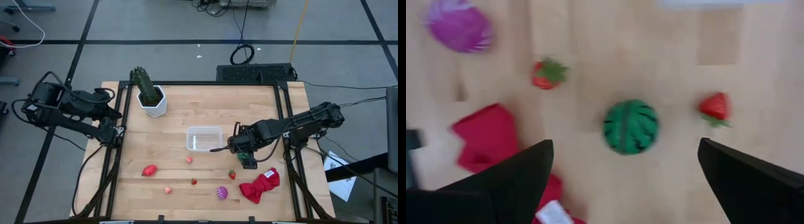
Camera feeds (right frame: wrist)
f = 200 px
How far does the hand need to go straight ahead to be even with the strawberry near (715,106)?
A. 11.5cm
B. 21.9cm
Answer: A
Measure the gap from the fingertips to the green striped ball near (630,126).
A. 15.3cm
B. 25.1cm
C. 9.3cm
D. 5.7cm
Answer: C
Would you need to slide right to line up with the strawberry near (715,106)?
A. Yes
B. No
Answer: A
